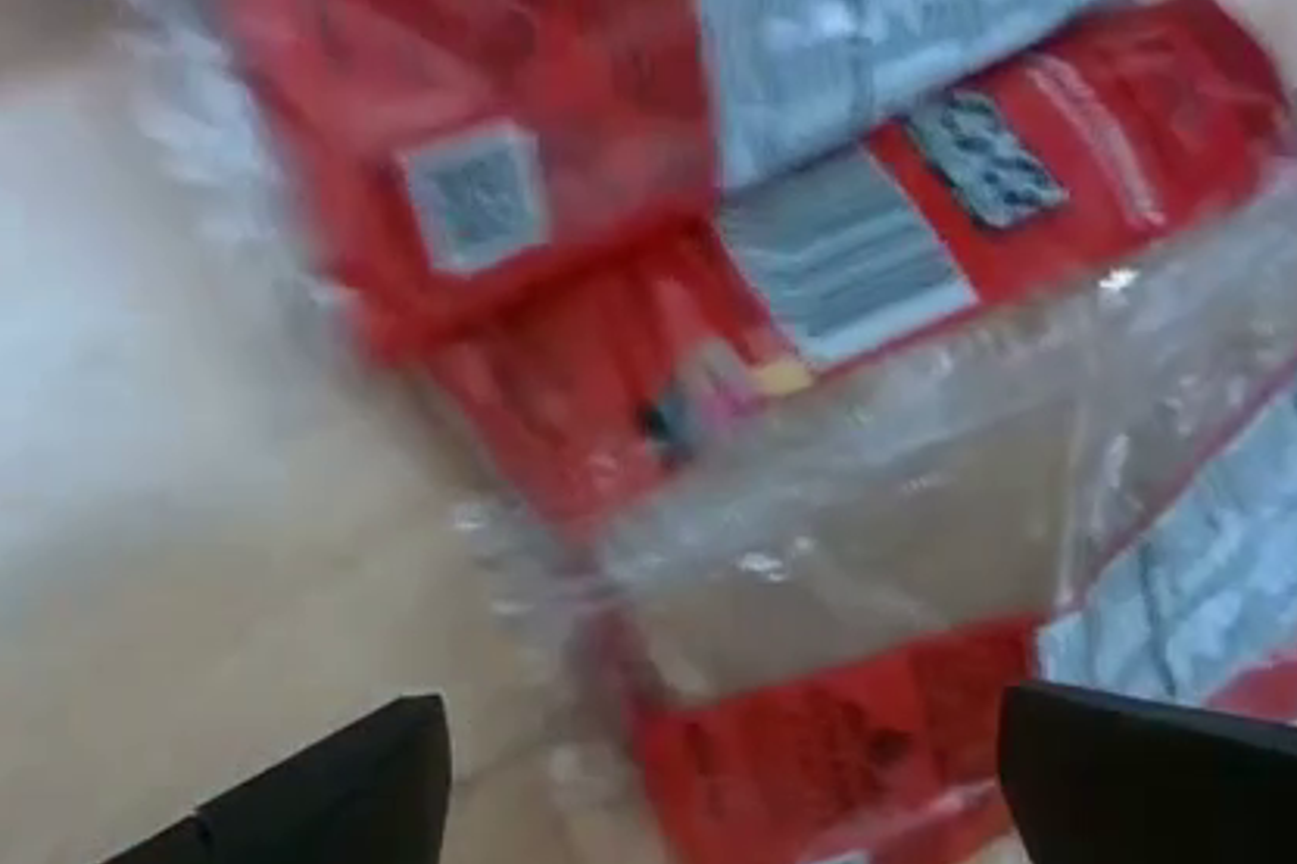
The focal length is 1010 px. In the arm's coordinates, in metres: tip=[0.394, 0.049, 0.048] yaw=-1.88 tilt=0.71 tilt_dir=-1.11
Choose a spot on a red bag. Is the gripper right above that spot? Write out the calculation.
Red bag: pixel (824, 781)
Going straight down, the gripper lands at: (659, 730)
Error right in the image ≈ 0.020 m
Error up in the image ≈ -0.006 m
Image right, in the arm's axes = (cos(yaw), sin(yaw)) = (cos(-1.88), sin(-1.88)) = (-0.304, -0.953)
Image up, in the arm's axes = (-sin(yaw), cos(yaw)) = (0.953, -0.304)
Move = error right × image right + error up × image up = 0.020 × (-0.304, -0.953) + (-0.006) × (0.953, -0.304) = (-0.012, -0.017) m
Target = tip + move = (0.394, 0.049) + (-0.012, -0.017) = (0.382, 0.032) m
Distance to move = √((-0.012)² + (-0.017)²) = 0.021 m
Lined up (within 0.02 m)? 0.021 ≥ 0.02, so no
